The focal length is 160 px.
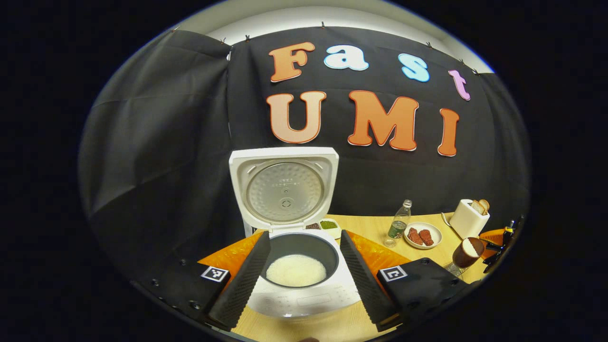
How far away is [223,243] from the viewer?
894 mm

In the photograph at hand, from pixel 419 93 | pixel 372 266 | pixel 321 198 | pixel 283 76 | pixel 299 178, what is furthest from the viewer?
pixel 283 76

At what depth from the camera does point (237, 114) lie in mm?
895

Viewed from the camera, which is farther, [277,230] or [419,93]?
[419,93]

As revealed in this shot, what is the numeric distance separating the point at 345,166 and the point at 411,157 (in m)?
0.36

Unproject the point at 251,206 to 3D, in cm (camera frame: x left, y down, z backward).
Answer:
(14.2, 10.0, -37.8)

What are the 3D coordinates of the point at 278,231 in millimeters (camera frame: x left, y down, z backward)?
(81, 203, -432)

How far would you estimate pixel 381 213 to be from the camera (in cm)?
76.7

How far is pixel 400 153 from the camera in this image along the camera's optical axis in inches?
25.29

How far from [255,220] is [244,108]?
845 millimetres

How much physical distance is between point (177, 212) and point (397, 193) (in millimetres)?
1147

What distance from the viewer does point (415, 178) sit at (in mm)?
637

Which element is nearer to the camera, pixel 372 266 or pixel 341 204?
pixel 372 266

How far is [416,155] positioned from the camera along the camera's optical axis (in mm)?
607

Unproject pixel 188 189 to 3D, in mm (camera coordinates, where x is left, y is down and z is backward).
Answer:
(608, 94, -622)

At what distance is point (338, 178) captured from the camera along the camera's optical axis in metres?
0.81

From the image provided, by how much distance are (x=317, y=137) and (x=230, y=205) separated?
813 millimetres

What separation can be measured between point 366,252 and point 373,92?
30.73 inches

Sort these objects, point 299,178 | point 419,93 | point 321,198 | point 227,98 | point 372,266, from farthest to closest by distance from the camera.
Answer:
point 227,98, point 419,93, point 321,198, point 299,178, point 372,266

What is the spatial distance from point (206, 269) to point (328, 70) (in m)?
0.92

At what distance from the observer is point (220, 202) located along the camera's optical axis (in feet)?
2.94

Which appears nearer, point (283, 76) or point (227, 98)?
point (283, 76)

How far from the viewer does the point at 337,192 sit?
83.3cm
